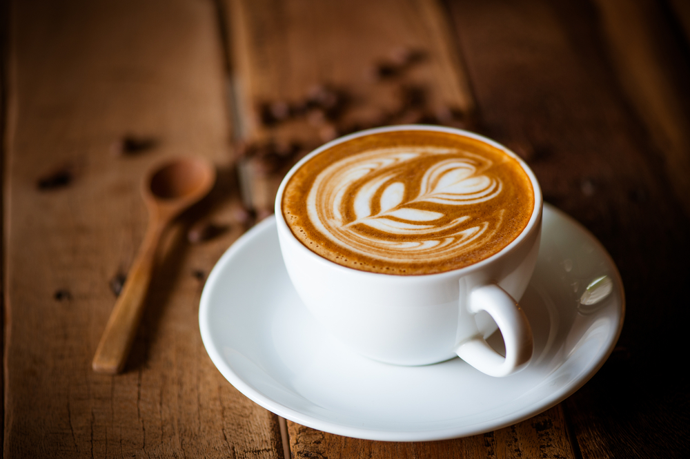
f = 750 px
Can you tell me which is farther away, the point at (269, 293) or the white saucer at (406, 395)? Looking at the point at (269, 293) and the white saucer at (406, 395), the one further back is the point at (269, 293).
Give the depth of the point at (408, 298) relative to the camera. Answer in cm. Along the camera's viewing axis, the point at (408, 298) is 24.2 centimeters out.
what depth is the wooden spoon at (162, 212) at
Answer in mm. Along the camera's viewing axis, the wooden spoon at (162, 212) is 375 millimeters out.
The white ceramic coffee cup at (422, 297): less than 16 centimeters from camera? no
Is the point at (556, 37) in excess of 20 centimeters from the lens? yes
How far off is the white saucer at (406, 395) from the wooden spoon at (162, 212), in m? The white saucer at (406, 395) lies at a distance from the wooden spoon at (162, 212) of about 0.174 meters.
